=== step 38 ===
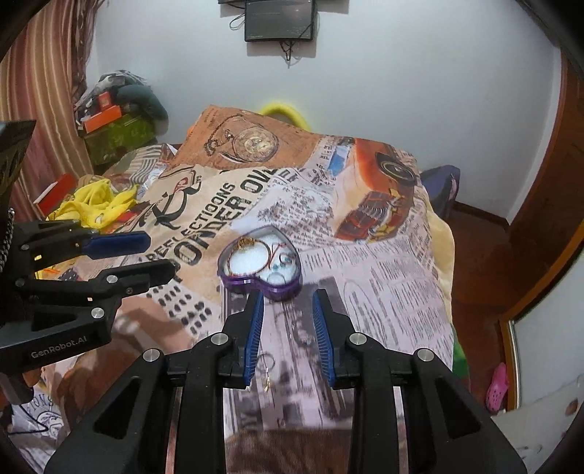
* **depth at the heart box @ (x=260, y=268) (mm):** 269
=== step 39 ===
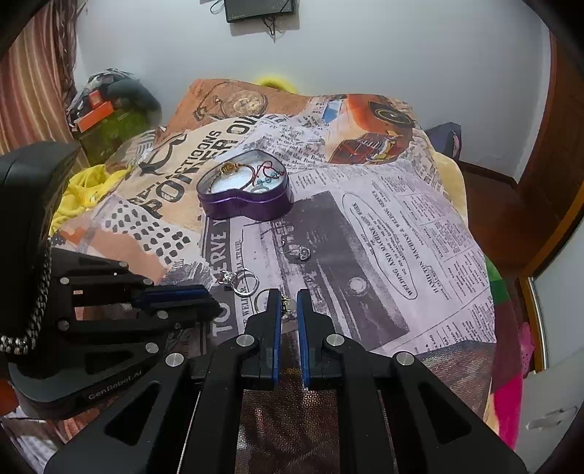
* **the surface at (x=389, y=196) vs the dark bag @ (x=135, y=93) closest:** surface at (x=389, y=196)
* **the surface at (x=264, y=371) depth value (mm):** 67
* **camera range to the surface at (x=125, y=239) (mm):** 197
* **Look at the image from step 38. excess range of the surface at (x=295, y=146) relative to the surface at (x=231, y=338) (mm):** 571
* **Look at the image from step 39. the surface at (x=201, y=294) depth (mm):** 149
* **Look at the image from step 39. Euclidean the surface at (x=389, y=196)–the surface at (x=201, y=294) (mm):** 210
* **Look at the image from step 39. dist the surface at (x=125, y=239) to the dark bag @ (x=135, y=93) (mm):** 1616
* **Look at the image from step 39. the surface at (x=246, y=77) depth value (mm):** 1131
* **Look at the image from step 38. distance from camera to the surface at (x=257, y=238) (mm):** 304
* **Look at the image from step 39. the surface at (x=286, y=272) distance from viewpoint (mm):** 174
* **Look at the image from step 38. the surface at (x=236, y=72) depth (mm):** 1097
